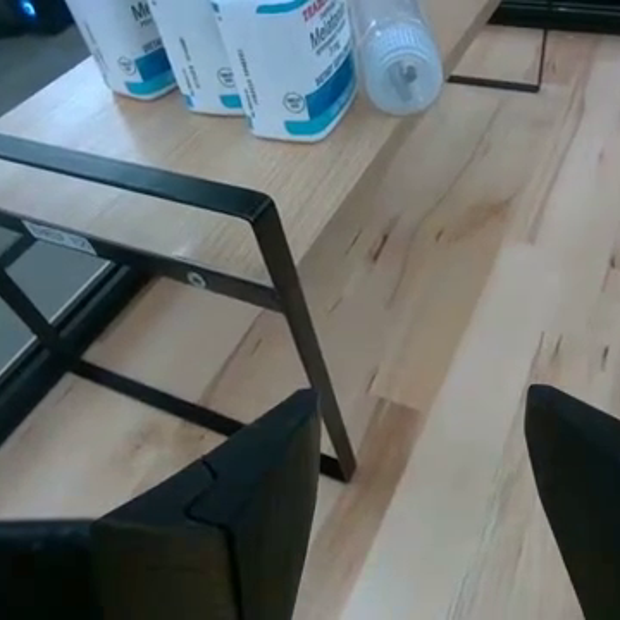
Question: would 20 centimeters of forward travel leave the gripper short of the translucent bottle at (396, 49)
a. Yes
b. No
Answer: b

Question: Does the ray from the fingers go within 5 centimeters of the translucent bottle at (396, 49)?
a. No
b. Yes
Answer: a

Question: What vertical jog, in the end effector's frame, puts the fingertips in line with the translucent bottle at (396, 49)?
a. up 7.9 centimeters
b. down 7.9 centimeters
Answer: a

